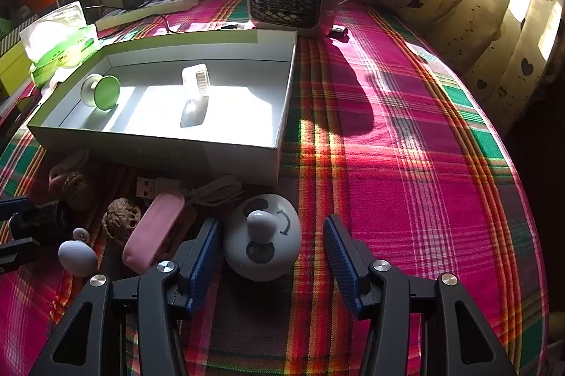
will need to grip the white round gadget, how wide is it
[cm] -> ~3.6 centimeters
